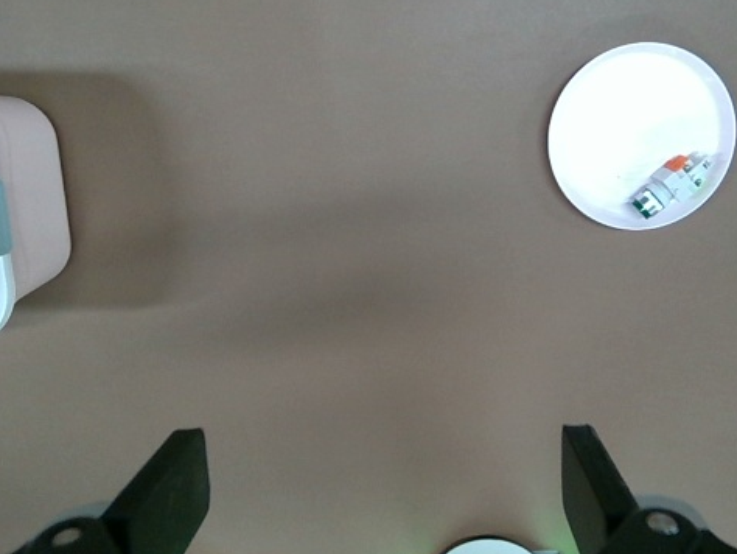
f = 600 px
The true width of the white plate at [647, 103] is 0.185 m.
